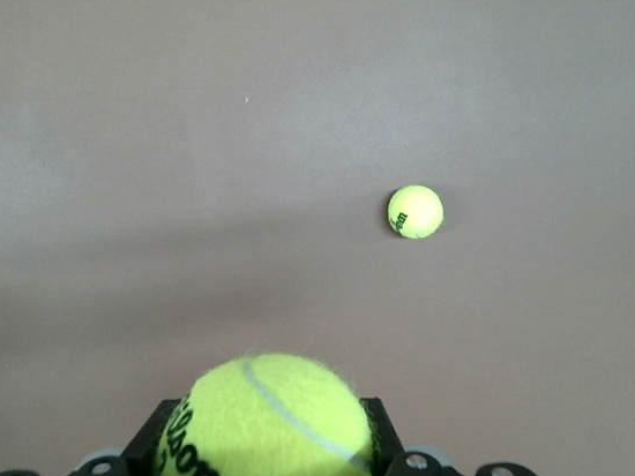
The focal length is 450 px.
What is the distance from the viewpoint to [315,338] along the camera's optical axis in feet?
2.068

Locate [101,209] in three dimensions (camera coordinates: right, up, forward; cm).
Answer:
(-29.2, 3.9, 59.1)

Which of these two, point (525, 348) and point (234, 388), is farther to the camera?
point (525, 348)

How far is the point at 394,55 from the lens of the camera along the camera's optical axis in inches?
22.72

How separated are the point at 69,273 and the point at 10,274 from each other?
83mm

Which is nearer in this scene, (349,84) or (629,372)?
(349,84)

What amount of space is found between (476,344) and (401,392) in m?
0.128

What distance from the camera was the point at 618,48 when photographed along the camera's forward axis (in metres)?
0.586

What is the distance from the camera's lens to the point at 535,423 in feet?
2.182

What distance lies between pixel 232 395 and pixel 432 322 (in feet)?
1.809

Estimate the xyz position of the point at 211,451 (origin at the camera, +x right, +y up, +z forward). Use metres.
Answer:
(-0.026, -0.053, 0.107)

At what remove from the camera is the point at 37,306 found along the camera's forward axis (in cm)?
60.7

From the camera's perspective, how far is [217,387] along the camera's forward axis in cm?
12.6

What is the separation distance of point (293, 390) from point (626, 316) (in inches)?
27.15

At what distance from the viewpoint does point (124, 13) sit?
555 millimetres

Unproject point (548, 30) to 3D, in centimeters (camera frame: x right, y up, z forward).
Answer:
(29.2, 26.2, 58.0)

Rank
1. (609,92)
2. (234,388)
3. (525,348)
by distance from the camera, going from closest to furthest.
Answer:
1. (234,388)
2. (609,92)
3. (525,348)

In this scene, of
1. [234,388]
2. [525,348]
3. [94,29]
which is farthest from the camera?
[525,348]

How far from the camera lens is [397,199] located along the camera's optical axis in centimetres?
56.8

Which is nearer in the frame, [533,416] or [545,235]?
[545,235]

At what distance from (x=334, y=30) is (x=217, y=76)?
6.23 inches

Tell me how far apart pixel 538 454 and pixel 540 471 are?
0.031 meters

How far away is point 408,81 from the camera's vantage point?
583 millimetres
